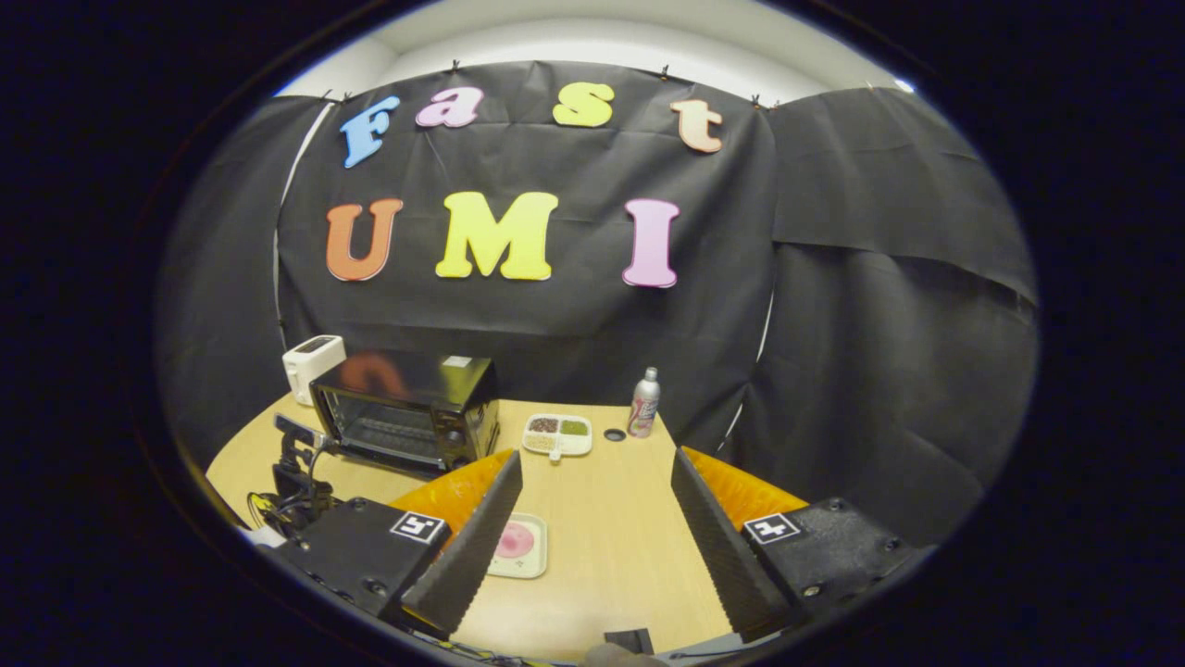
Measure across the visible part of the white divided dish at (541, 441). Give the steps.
Actual size ~ 15.8 cm
Edges: (523, 437), (592, 437)
Size in pixels = 592 - 523 = 69 px
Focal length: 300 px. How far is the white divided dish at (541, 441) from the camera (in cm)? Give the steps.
Depth = focal length * actual size / size in pixels = 300 * 15.8 / 69 = 68.7 cm
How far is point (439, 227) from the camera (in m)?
0.73
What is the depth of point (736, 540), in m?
0.06
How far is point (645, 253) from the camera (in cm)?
80.9
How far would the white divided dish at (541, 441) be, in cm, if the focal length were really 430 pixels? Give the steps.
Depth = focal length * actual size / size in pixels = 430 * 15.8 / 69 = 98.5 cm
